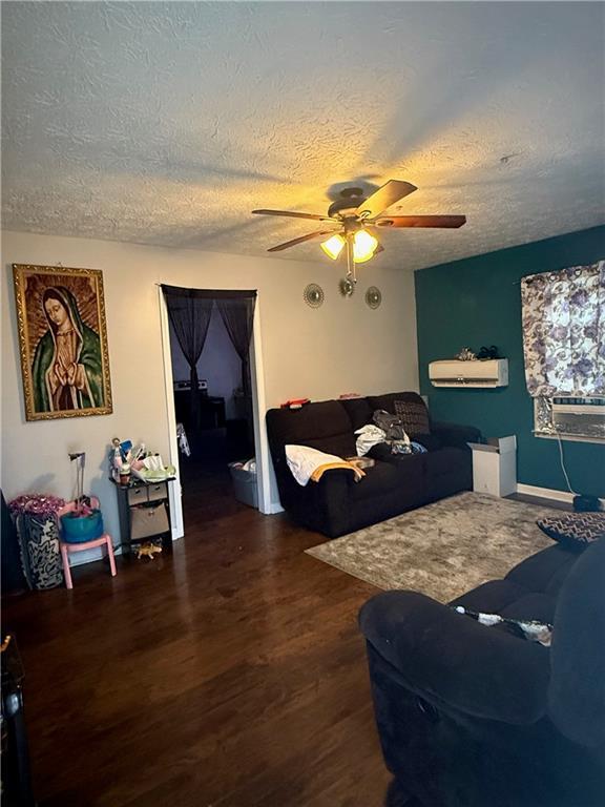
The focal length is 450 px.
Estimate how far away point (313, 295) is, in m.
4.805
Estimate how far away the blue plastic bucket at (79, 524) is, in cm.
321.7
